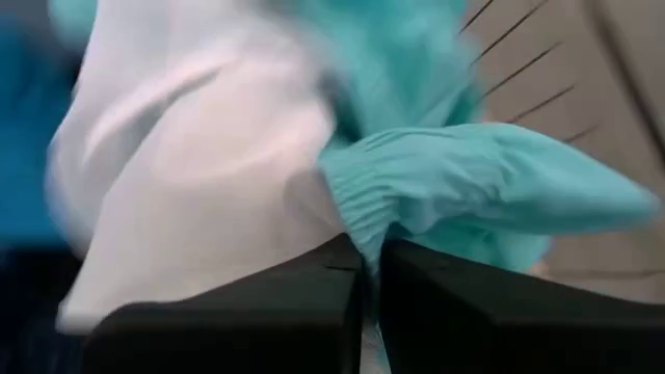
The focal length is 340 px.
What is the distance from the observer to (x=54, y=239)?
0.185 meters

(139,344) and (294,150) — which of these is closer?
(139,344)

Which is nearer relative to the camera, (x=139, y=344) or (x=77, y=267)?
(x=139, y=344)

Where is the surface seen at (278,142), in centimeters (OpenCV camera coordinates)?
(-2.2, -1.8, 13.7)

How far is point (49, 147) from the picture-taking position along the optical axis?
0.646ft

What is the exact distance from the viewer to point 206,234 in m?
0.133

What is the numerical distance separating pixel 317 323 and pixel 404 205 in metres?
0.077

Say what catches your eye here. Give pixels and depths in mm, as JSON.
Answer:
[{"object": "white cloth", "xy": [197, 165], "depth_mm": 134}]

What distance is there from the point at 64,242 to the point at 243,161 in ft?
0.440

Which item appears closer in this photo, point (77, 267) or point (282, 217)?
point (282, 217)

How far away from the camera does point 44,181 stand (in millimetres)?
185

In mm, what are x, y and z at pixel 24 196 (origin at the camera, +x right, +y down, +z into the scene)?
(-164, 5, 178)

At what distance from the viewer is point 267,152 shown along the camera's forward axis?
13.6cm

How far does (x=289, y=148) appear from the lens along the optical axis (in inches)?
5.36

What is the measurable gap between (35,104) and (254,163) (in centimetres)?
16.6

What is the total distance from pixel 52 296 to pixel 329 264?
211 millimetres

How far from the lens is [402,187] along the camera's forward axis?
10.8 centimetres

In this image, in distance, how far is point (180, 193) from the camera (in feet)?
0.434
